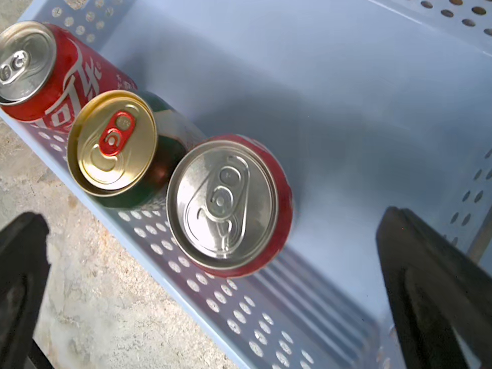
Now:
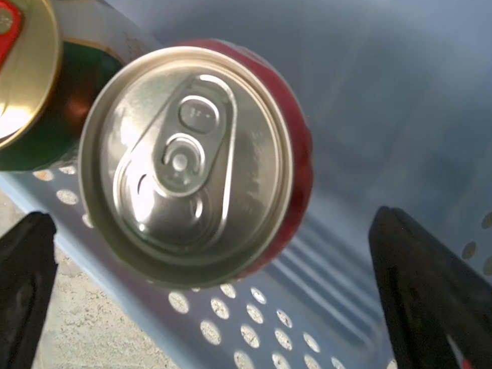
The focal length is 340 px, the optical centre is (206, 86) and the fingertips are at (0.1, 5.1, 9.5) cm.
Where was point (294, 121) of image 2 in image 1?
[280, 182]
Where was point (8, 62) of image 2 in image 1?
[127, 145]
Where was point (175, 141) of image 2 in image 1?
[218, 190]
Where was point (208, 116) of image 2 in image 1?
[235, 177]
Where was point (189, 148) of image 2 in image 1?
[225, 194]
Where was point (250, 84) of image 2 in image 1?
[257, 161]
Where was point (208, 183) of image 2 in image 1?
[235, 212]
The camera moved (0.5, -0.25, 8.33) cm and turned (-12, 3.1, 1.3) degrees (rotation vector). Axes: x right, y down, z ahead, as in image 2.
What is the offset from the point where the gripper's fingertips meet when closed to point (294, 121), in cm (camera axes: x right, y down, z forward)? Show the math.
In image 1: (280, 182)
Lens distortion: small
Without the rotation = (280, 182) rotated by (12, -3.1, -1.3) degrees = (260, 106)
Disparity in x = 260 - 294 = -34 px
Pixels from centre = 260 - 206 = 54 px
Depth = (focal length * move right - pixels from centre * move ahead) / disparity = (340 * 0.5 - 54 * 8.33) / (-34) = (170 - 449.82) / (-34) = -279.82 / (-34) = 8.2 cm
Right of the camera = (x - centre x) * depth / focal length = (294 - 206) * 8.2 / 340 = 2.1 cm
Down from the camera = (y - centre y) * depth / focal length = (121 - 86) * 8.2 / 340 = 0.8 cm
From the fingertips = (right, down, depth) - fingertips = (2.1, 0.8, 8.2) - (0.1, 5.1, 9.5) = (2.0, -4.3, -1.3) cm
If I closed now, would that point be between the fingertips? no
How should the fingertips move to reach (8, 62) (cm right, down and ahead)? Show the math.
In image 1: (127, 145)
Lens distortion: small
Without the rotation = (127, 145) rotated by (12, -3.1, -1.3) degrees = (109, 75)
Disparity in x = 109 - 8 = 101 px
Pixels from centre = 109 - 206 = -97 px
Depth = (focal length * move right - pixels from centre * move ahead) / disparity = (340 * 0.5 - (-97) * 8.33) / 101 = (170 - (-808.01)) / 101 = 978.01 / 101 = 9.7 cm
Right of the camera = (x - centre x) * depth / focal length = (8 - 206) * 9.7 / 340 = -5.6 cm
Down from the camera = (y - centre y) * depth / focal length = (62 - 86) * 9.7 / 340 = -0.7 cm
From the fingertips = (right, down, depth) - fingertips = (-5.6, -0.7, 9.7) - (0.1, 5.1, 9.5) = (-5.7, -5.8, 0.2) cm
If I closed now, would that point be between the fingertips? no
